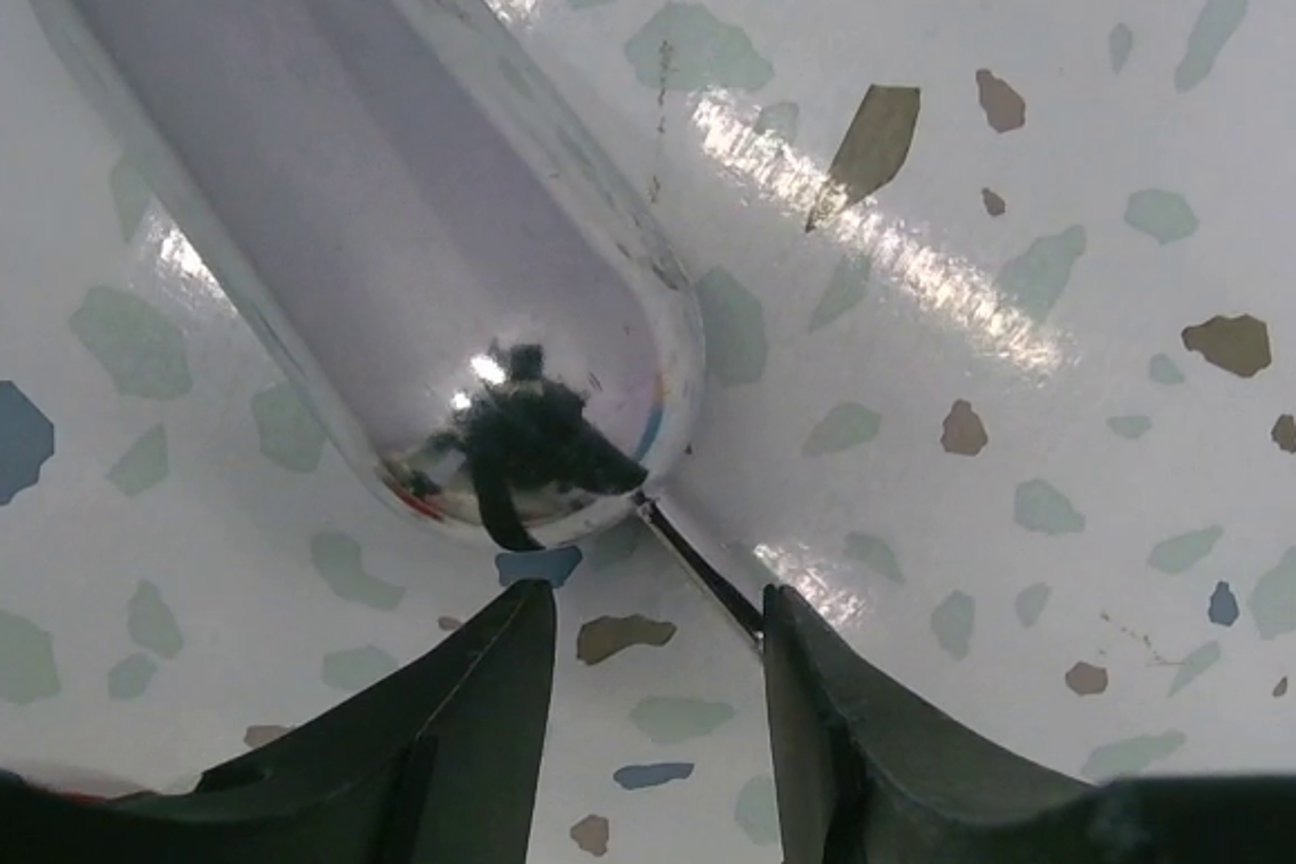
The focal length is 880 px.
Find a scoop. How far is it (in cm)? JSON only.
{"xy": [468, 294], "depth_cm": 10.9}
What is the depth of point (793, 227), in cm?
14.5
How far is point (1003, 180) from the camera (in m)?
0.145
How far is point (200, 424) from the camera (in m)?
0.145
